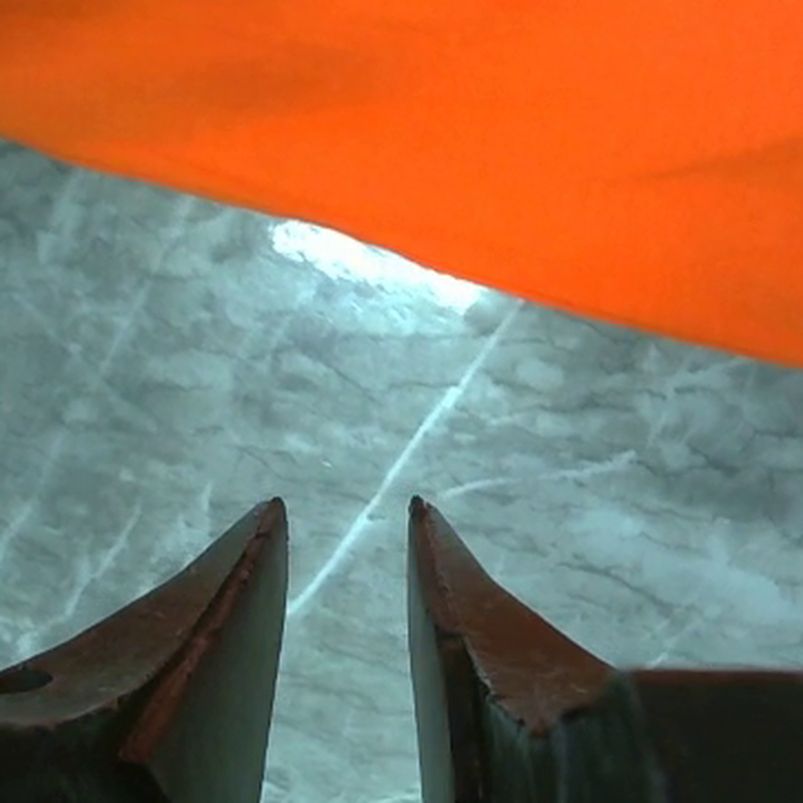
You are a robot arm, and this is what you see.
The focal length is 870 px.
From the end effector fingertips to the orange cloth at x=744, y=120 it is 10.1 cm.
